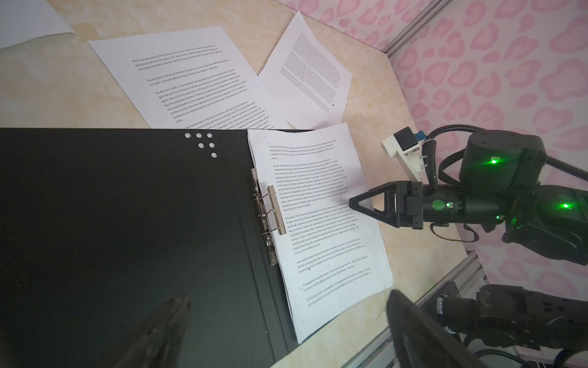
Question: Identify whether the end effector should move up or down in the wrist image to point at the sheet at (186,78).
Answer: Up from the camera's view.

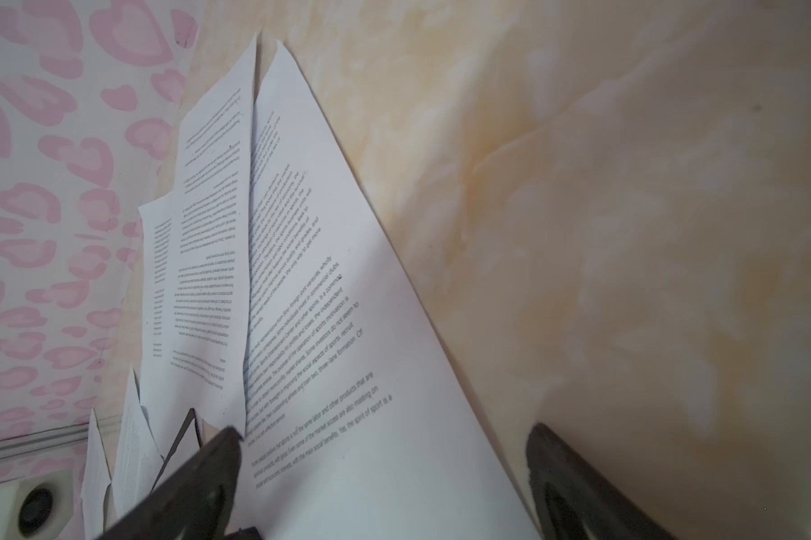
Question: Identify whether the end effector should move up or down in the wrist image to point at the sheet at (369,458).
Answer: Down from the camera's view.

